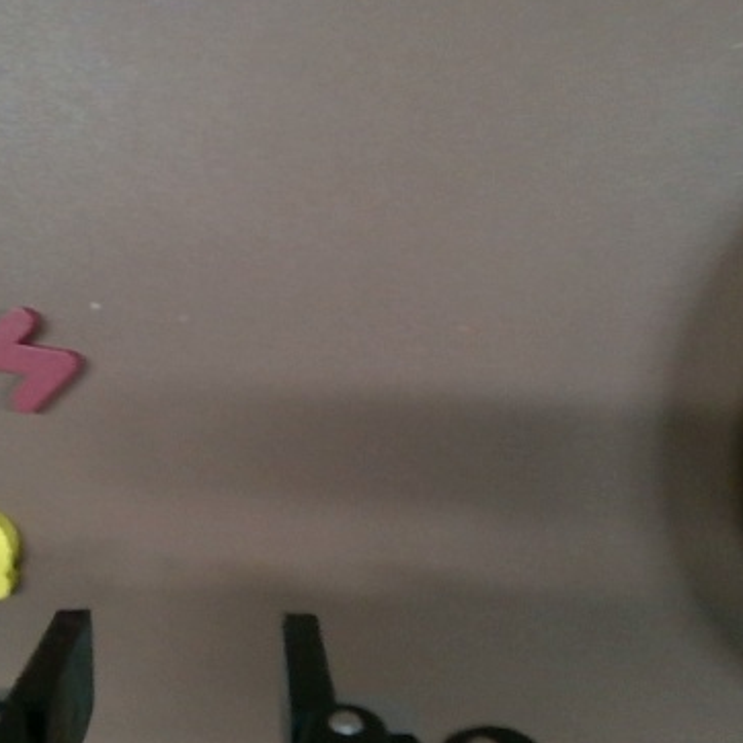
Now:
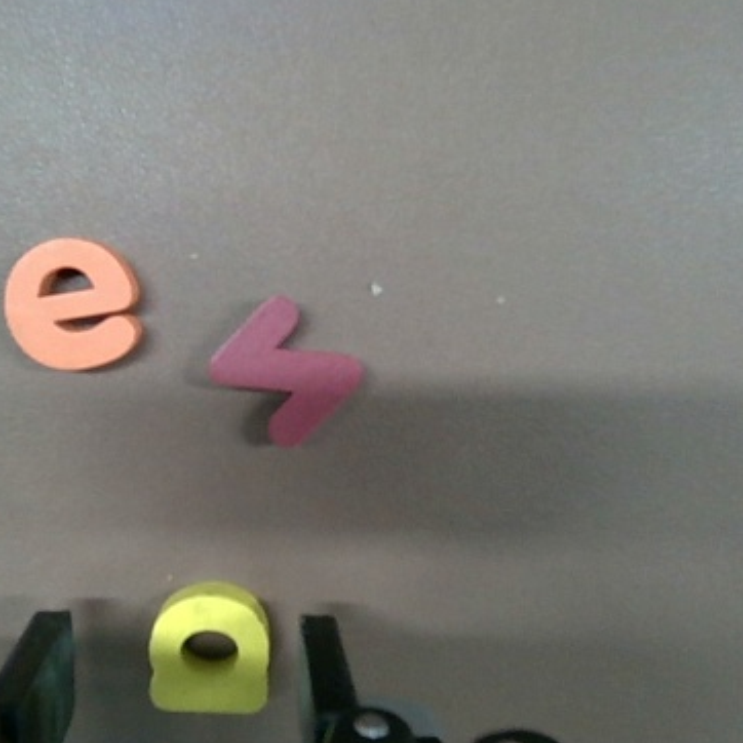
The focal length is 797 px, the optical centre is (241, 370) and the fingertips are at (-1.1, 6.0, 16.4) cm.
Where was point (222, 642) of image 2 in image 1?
out of view
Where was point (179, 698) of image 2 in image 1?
out of view
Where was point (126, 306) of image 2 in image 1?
out of view
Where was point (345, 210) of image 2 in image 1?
[75, 248]
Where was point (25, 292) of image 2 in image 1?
out of view
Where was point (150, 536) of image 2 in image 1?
out of view
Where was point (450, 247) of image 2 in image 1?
[149, 279]
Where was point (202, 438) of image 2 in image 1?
out of view
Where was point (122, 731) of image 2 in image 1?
out of view
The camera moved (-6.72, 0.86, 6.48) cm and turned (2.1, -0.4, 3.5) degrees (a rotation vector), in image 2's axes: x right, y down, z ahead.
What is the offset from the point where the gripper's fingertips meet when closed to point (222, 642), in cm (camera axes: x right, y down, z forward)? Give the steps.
Match in image 1: out of view, so can't triangulate
Depth: about 16.8 cm
Right of the camera = (x - centre x) * depth / focal length = (222 - 241) * 16.8 / 797 = -0.4 cm
Down from the camera = (y - centre y) * depth / focal length = (642 - 370) * 16.8 / 797 = 5.7 cm
From the fingertips = (right, down, depth) - fingertips = (-0.4, 5.7, 16.8) - (-1.1, 6.0, 16.4) = (0.7, -0.3, 0.4) cm
Between the fingers? yes
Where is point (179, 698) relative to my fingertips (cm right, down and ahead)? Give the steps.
Match in image 1: out of view, so can't triangulate
Depth: about 16.2 cm
Right of the camera = (x - centre x) * depth / focal length = (179 - 241) * 16.2 / 797 = -1.3 cm
Down from the camera = (y - centre y) * depth / focal length = (698 - 370) * 16.2 / 797 = 6.7 cm
From the fingertips = (right, down, depth) - fingertips = (-1.3, 6.7, 16.2) - (-1.1, 6.0, 16.4) = (-0.2, 0.7, -0.2) cm
Between the fingers? yes
